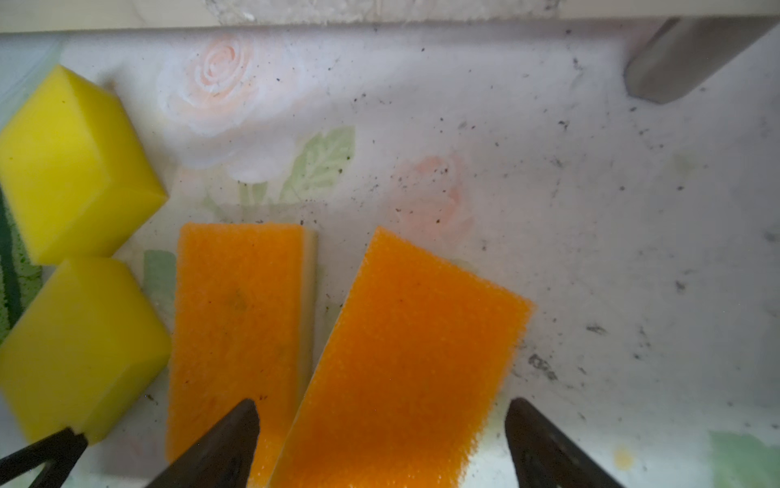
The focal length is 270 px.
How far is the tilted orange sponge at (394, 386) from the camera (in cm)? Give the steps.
Physical span ~ 6.8 cm
Edges: (322, 356), (484, 425)
Apparent span = sqrt((484 - 322)**2 + (425 - 356)**2) = 176 px
Distance = focal length * physical span / apparent span = 270 * 6.8 / 176 = 10.4 cm
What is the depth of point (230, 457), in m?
0.076
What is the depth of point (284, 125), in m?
0.155
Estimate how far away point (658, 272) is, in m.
0.112
